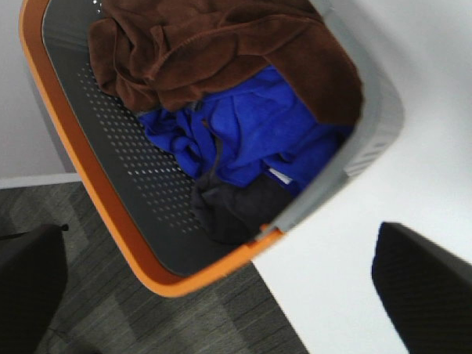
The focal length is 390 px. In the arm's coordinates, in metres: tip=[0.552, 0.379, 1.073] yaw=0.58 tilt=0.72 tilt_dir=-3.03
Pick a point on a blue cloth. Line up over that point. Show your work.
Blue cloth: pixel (265, 129)
Where the gripper would land: (421, 169)
Offset right in the image ≈ -0.130 m
Offset up in the image ≈ 0.036 m
Image right, in the arm's axes = (cos(yaw), sin(yaw)) = (cos(0.58), sin(0.58)) = (0.836, 0.548)
Image up, in the arm's axes = (-sin(yaw), cos(yaw)) = (-0.548, 0.836)
Move = offset right × image right + offset up × image up = -0.130 × (0.836, 0.548) + 0.036 × (-0.548, 0.836) = (-0.128, -0.041) m
Goal = tip + move = (0.552, 0.379) + (-0.128, -0.041) = (0.424, 0.338) m
Distance to move = √((-0.128)² + (-0.041)²) = 0.134 m
Lined up before moving (within 0.02 m)? 0.134 ≥ 0.02, so no
